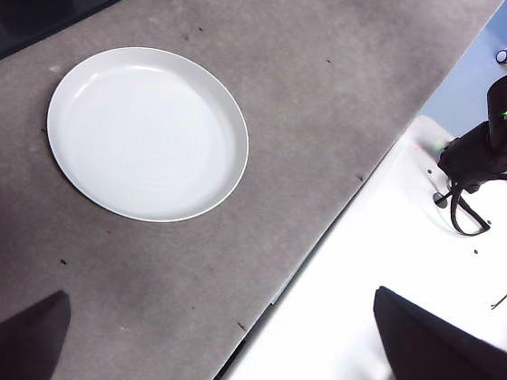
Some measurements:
Would you mind estimating how wide the plate at 147,131 is in millimetres? Reply in plain English.
Around 189 mm across.
